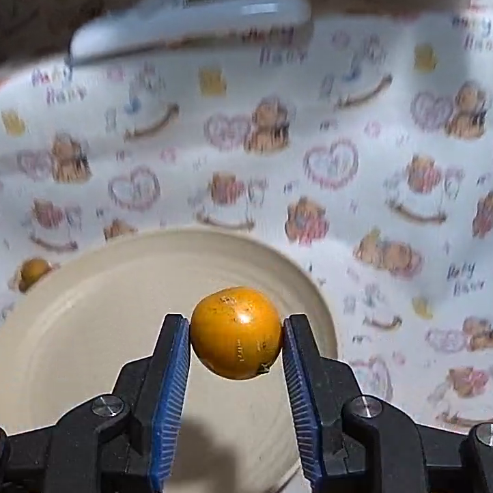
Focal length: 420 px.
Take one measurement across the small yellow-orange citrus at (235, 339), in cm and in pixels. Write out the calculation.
Physical size ≈ 2.7 cm
Endpoints: (235, 287), (235, 379)
Apparent size = 379 − 287 = 92 px
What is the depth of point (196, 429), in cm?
18.2
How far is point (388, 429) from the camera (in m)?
0.067
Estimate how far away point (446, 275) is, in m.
0.258
